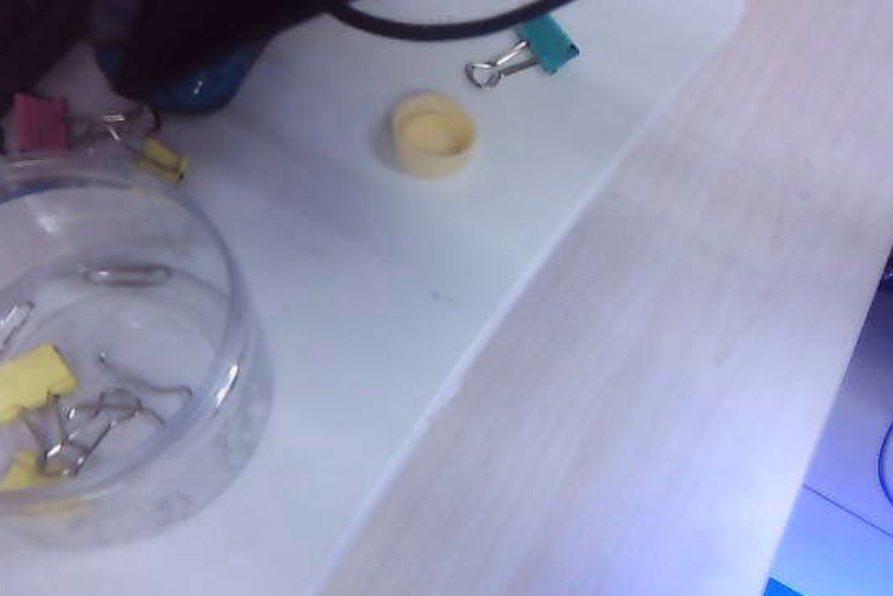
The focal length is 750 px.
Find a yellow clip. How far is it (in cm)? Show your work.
Location: (18, 387)
Opposite edges: (12, 361), (35, 408)
Size in pixels = sqrt((35 - 12)**2 + (408 - 361)**2) = 52 px
Actual size ~ 1.8 cm
Distance = focal length * actual size / size in pixels = 750 * 1.8 / 52 = 26.0 cm
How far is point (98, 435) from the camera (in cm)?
24.4
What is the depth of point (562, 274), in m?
0.36
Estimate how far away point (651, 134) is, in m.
0.40
